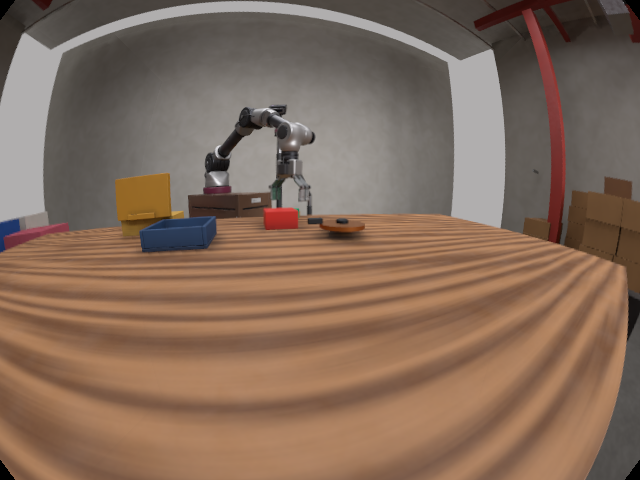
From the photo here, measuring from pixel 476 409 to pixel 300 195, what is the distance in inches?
29.49

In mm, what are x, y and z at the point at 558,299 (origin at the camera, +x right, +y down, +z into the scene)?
(331, 83, 195)

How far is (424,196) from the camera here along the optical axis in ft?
20.75

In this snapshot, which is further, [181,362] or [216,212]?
[216,212]

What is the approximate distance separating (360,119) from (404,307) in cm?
595.8

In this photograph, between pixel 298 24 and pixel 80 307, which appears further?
pixel 298 24

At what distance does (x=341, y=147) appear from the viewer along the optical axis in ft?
17.34

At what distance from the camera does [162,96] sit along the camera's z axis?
374.1 centimetres

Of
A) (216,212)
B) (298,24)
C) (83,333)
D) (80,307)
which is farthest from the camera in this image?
(298,24)

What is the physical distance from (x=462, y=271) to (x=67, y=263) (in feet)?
2.48

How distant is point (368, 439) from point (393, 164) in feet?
20.93

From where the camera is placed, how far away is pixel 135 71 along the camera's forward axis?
3281 mm

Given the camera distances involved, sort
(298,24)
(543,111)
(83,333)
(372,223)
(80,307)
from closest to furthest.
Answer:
(83,333) < (80,307) < (372,223) < (543,111) < (298,24)

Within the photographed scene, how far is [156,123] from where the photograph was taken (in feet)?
12.71

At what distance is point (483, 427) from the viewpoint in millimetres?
79

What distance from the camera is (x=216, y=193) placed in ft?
4.09

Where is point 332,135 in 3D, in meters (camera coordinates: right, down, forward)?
(0.296, -2.472, 5.152)

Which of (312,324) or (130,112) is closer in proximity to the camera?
(312,324)

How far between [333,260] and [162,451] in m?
0.34

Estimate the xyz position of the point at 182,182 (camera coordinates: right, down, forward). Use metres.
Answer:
(-3.011, -1.259, 4.408)

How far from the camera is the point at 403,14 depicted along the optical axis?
353.8 cm

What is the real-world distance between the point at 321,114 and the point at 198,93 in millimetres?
2920

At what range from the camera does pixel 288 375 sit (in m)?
0.14
